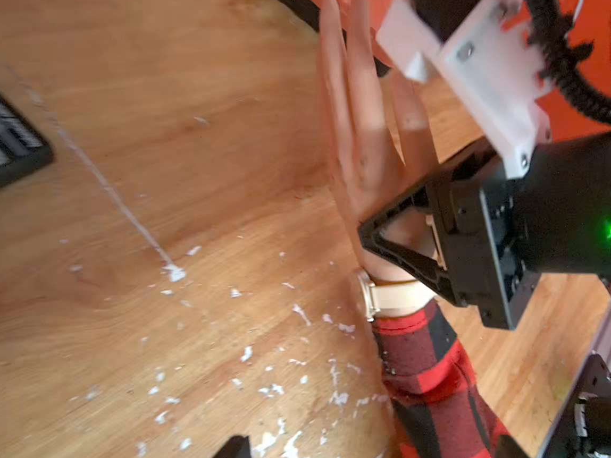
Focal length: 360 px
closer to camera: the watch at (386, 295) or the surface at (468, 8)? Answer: the surface at (468, 8)
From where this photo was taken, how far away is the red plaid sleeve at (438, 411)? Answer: around 238 mm
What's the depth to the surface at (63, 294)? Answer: around 255 mm
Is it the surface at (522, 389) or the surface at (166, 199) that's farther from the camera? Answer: the surface at (522, 389)
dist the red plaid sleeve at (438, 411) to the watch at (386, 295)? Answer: around 89 mm
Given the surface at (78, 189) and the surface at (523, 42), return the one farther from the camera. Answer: the surface at (78, 189)
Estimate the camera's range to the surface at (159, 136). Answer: around 317 mm
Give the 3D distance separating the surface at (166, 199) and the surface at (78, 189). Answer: around 53 mm
